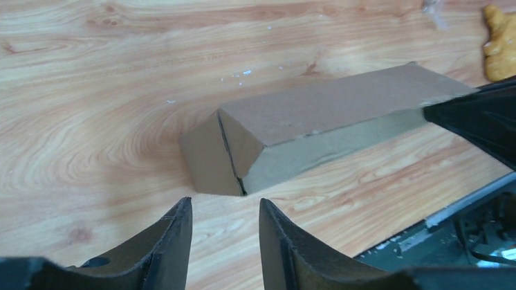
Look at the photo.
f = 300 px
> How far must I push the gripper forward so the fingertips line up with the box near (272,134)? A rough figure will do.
Approximately 2 cm.
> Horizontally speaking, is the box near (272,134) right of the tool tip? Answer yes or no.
yes
